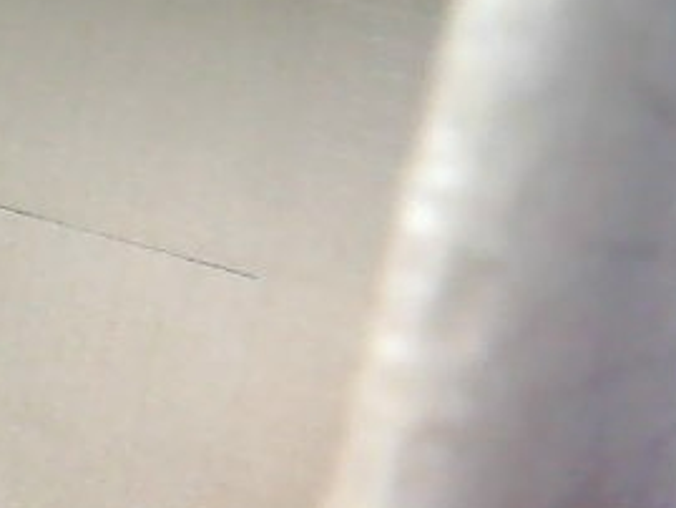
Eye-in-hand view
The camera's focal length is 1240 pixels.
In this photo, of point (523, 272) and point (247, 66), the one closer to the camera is point (523, 272).
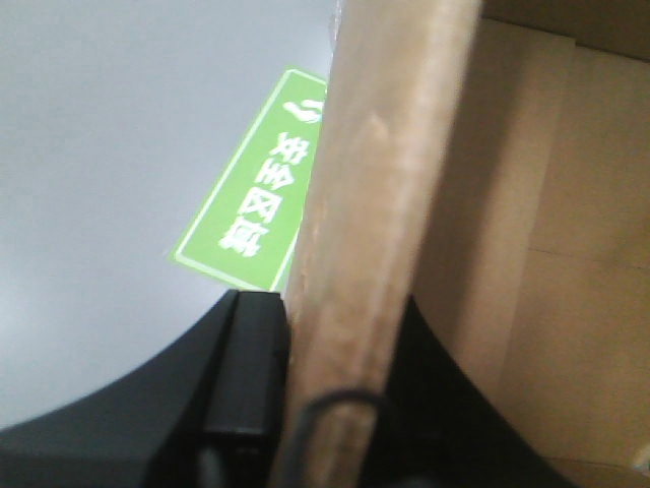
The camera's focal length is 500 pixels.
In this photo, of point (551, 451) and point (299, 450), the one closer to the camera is point (299, 450).
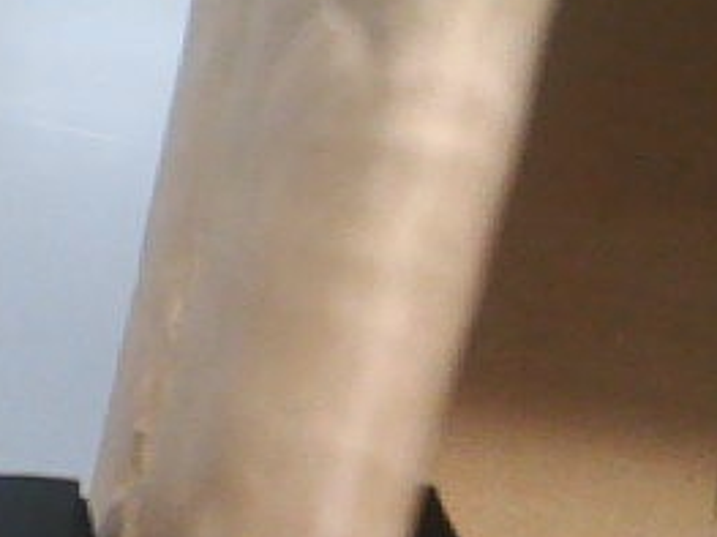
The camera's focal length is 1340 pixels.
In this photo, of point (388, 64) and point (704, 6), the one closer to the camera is point (388, 64).
